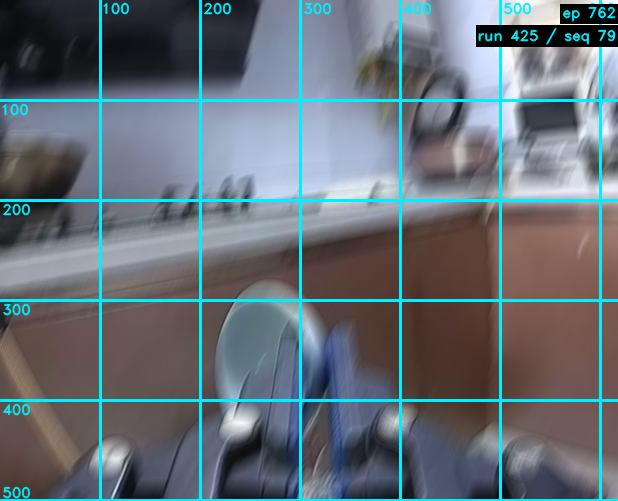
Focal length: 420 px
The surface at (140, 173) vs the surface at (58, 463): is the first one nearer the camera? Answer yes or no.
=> no
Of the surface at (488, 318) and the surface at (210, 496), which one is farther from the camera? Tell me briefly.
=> That would be the surface at (488, 318).
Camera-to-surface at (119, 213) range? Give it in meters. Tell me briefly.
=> The camera is 1.025 meters from the surface at (119, 213).
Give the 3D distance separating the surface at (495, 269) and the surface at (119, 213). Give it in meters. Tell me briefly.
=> Close to 0.989 meters.
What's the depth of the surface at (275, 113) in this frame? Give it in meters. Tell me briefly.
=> The surface at (275, 113) sits about 1.272 meters away.
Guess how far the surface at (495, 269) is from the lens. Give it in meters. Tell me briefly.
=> Around 1.003 meters.
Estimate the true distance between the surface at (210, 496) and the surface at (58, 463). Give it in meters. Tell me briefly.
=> I get 0.581 meters.
